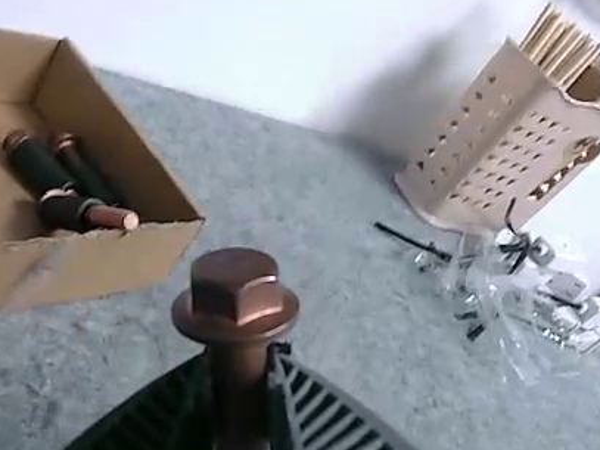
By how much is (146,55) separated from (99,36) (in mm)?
40

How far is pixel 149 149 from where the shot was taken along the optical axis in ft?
1.140

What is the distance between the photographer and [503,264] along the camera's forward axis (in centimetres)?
57.3

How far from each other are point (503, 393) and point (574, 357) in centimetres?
15.0

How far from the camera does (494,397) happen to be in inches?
17.99

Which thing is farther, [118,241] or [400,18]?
[400,18]

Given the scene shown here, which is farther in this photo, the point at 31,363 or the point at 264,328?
the point at 31,363

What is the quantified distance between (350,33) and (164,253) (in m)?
0.328

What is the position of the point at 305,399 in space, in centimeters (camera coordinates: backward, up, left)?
(-11.4, -3.0, -0.1)

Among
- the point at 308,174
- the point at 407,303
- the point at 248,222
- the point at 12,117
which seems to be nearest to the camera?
the point at 12,117

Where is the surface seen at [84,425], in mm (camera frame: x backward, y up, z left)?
(-258, -80, 86)

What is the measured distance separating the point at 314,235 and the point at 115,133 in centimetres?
17.6

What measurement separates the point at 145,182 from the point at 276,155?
21.4 centimetres

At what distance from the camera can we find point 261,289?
12.2cm

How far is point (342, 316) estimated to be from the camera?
42.5 cm

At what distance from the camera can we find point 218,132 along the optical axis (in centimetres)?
52.5

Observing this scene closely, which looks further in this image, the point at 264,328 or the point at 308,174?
the point at 308,174

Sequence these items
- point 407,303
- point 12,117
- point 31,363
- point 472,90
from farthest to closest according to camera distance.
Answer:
point 472,90, point 407,303, point 12,117, point 31,363

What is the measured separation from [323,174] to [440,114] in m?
0.191

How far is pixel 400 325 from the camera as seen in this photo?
458 mm

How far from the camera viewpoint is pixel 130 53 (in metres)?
0.501

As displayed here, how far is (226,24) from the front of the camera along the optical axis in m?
0.520

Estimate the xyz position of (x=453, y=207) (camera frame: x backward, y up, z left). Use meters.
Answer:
(-0.625, 0.016, -0.140)
